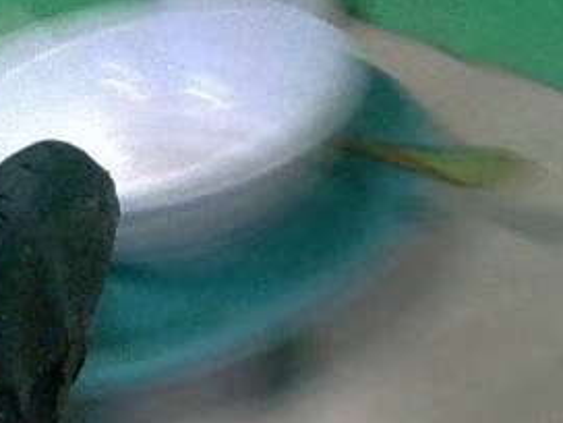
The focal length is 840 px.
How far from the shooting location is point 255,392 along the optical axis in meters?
0.258

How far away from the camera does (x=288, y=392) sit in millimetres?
257

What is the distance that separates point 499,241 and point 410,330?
5.3 cm

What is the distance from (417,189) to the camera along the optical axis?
11.23 inches

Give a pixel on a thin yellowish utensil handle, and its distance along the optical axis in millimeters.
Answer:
[439, 166], 299 millimeters

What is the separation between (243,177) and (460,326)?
84 mm

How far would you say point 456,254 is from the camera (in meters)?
0.294

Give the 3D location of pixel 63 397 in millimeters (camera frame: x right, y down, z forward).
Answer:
(-21, 17, 84)

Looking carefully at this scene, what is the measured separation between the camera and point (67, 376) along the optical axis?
0.085m

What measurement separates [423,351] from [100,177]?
182mm

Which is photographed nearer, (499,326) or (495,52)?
(499,326)

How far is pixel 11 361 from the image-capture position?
73 millimetres

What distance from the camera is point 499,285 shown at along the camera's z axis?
11.01 inches

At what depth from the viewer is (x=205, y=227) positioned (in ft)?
0.842

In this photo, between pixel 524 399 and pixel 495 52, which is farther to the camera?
pixel 495 52

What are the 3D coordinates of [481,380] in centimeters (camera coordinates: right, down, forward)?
(5.9, 4.9, 25.0)

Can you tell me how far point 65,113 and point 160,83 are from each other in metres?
0.041
